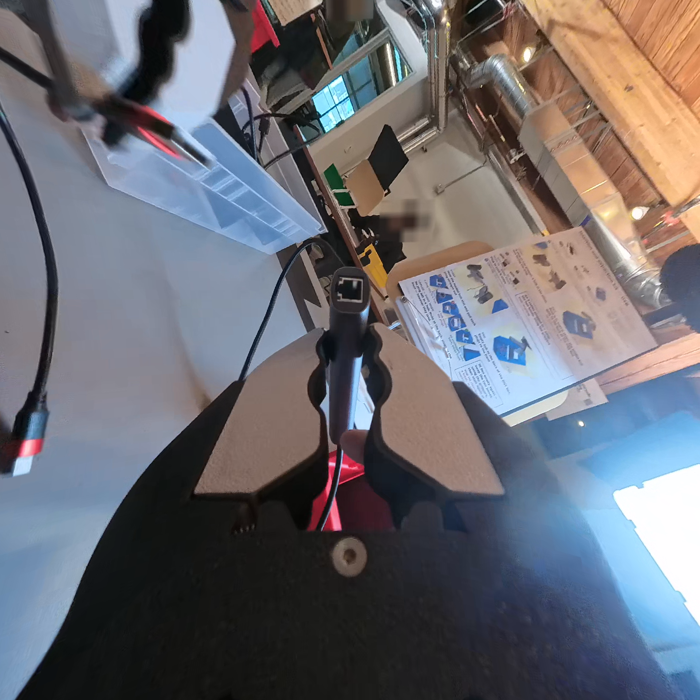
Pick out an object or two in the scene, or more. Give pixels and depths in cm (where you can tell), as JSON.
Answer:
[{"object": "clear organiser box", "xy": [227, 197]}, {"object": "dark grey hub", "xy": [346, 352], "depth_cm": 11.8}]

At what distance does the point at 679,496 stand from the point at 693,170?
3257 mm

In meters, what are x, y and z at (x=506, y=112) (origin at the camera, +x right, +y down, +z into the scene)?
(1.926, -2.933, 3.622)

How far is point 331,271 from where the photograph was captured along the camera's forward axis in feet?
7.67

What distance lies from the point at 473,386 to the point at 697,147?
3.46 m

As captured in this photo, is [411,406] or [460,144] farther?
[460,144]

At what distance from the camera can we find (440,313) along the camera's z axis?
534mm

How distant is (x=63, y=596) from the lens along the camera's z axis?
11.6 cm

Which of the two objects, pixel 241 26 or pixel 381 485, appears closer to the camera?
pixel 381 485

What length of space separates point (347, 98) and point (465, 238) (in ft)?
9.88

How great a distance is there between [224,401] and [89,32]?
10.6 centimetres

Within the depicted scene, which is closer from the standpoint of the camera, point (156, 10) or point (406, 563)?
point (406, 563)

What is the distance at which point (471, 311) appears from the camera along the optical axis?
1.764 ft

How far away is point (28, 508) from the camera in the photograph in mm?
118

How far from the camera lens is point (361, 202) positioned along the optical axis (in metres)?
2.12

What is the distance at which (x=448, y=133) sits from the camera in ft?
15.69

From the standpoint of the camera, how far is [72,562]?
0.12m

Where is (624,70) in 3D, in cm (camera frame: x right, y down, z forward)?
(229.5, -233.8, 245.4)
